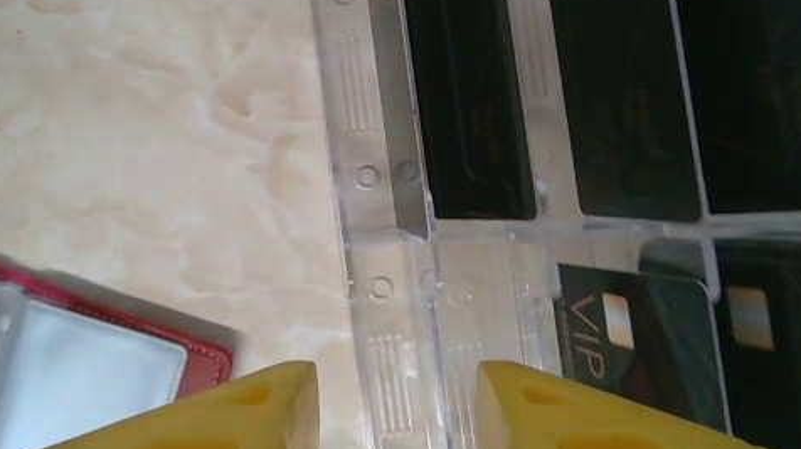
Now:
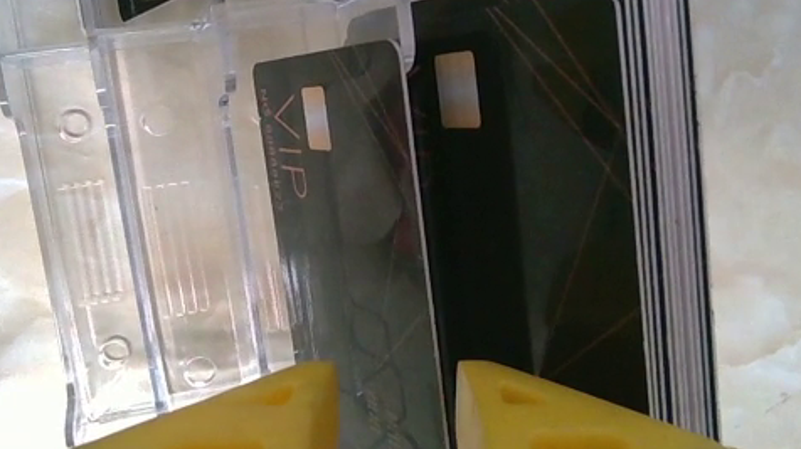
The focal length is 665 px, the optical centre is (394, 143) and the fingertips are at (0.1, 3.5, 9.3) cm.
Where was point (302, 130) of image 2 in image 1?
[601, 325]
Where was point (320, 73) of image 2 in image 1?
[625, 286]
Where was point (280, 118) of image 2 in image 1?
[577, 310]
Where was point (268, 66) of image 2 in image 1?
[568, 268]
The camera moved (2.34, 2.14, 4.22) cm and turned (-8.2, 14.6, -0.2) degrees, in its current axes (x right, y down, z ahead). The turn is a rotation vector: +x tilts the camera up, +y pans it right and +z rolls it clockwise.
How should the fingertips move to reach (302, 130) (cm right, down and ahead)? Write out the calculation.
Same point in image 1: (601, 325)
Lens distortion: small
Without the rotation = (601, 325) rotated by (8.2, -14.6, 0.2) degrees = (421, 220)
Shift in x = 421 - 302 = 119 px
Pixels from centre = 421 - 394 = 27 px
Depth = (focal length * move right - pixels from centre * move ahead) / shift = (665 * 2.34 - 27 * 4.22) / 119 = (1556.1 - 113.94) / 119 = 1442.16 / 119 = 12.1 cm
Right of the camera = (x - centre x) * depth / focal length = (302 - 394) * 12.1 / 665 = -1.7 cm
Down from the camera = (y - centre y) * depth / focal length = (130 - 143) * 12.1 / 665 = -0.2 cm
From the fingertips = (right, down, depth) - fingertips = (-1.7, -0.2, 12.1) - (0.1, 3.5, 9.3) = (-1.8, -3.7, 2.8) cm
Between the fingers? no
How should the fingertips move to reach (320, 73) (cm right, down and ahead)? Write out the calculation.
Same point in image 1: (625, 286)
Lens distortion: small
Without the rotation = (625, 286) rotated by (8.2, -14.6, 0.2) degrees = (444, 184)
Shift in x = 444 - 320 = 124 px
Pixels from centre = 444 - 394 = 50 px
Depth = (focal length * move right - pixels from centre * move ahead) / shift = (665 * 2.34 - 50 * 4.22) / 124 = (1556.1 - 211) / 124 = 1345.1 / 124 = 10.8 cm
Right of the camera = (x - centre x) * depth / focal length = (320 - 394) * 10.8 / 665 = -1.2 cm
Down from the camera = (y - centre y) * depth / focal length = (73 - 143) * 10.8 / 665 = -1.1 cm
From the fingertips = (right, down, depth) - fingertips = (-1.2, -1.1, 10.8) - (0.1, 3.5, 9.3) = (-1.3, -4.6, 1.5) cm
Between the fingers? no
